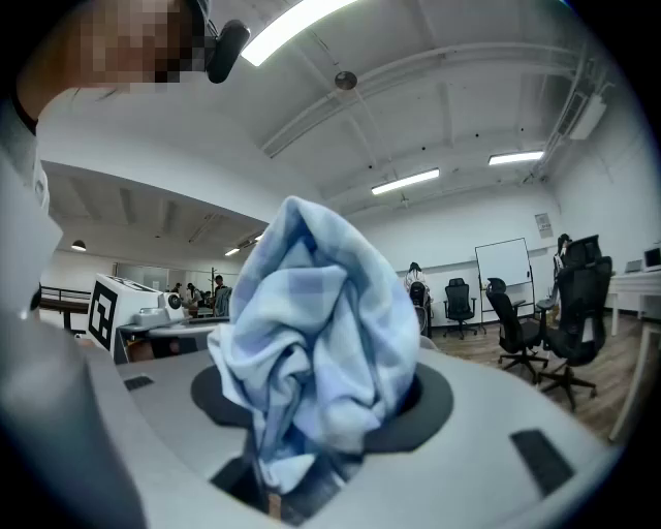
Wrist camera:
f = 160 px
**Tell me the distance between the camera and the spot at pixel (413, 294). Measure in feet. Reply in plain English.**
The spot at pixel (413, 294) has a depth from the camera of 7.7 feet.

**Is the spot at pixel (399, 256) at a shallower depth than the spot at pixel (419, 309)? True or false?**
False

**For this image, determine the depth of the spot at pixel (339, 201). Measure in feet. Reply in plain English.**
The camera's distance to the spot at pixel (339, 201) comes out to 11.9 feet.

**Identify the one closer to the camera: the spot at pixel (360, 159) or the spot at pixel (403, 198). Reply in plain English.**
Comparing the spot at pixel (360, 159) and the spot at pixel (403, 198), the smaller distance from the camera belongs to the spot at pixel (360, 159).

